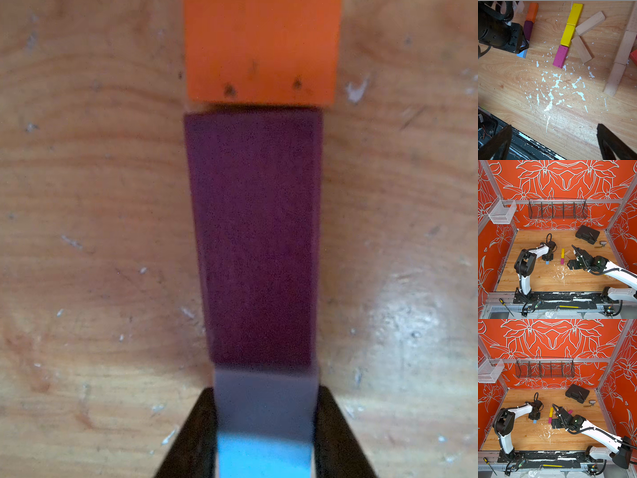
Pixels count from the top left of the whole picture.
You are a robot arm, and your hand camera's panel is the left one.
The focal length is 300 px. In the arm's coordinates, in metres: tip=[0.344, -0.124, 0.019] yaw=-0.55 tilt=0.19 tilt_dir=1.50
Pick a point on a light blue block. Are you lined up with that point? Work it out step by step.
Light blue block: pixel (262, 465)
Where the gripper would land: (265, 402)
Error right in the picture ≈ 0.000 m
Error up in the picture ≈ -0.011 m
Picture right, in the arm's axes = (cos(yaw), sin(yaw)) = (cos(-0.55), sin(-0.55)) = (0.853, -0.523)
Picture up, in the arm's axes = (-sin(yaw), cos(yaw)) = (0.523, 0.853)
Move = error right × picture right + error up × picture up = 0.000 × (0.853, -0.523) + (-0.011) × (0.523, 0.853) = (-0.006, -0.009) m
New position = tip + move = (0.344, -0.124) + (-0.006, -0.009) = (0.338, -0.133) m
Length of the move = √((-0.006)² + (-0.009)²) = 0.011 m
Lined up (within 0.02 m)? 0.011 < 0.02, so yes
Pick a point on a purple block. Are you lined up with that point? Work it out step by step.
Purple block: pixel (257, 233)
Where the gripper would land: (265, 402)
Error right in the picture ≈ -0.001 m
Error up in the picture ≈ 0.057 m
Picture right, in the arm's axes = (cos(yaw), sin(yaw)) = (cos(-0.55), sin(-0.55)) = (0.853, -0.523)
Picture up, in the arm's axes = (-sin(yaw), cos(yaw)) = (0.523, 0.853)
Move = error right × picture right + error up × picture up = -0.001 × (0.853, -0.523) + 0.057 × (0.523, 0.853) = (0.029, 0.049) m
New position = tip + move = (0.344, -0.124) + (0.029, 0.049) = (0.373, -0.075) m
Length of the move = √(0.029² + 0.049²) = 0.057 m
Lined up (within 0.02 m)? 0.057 ≥ 0.02, so no
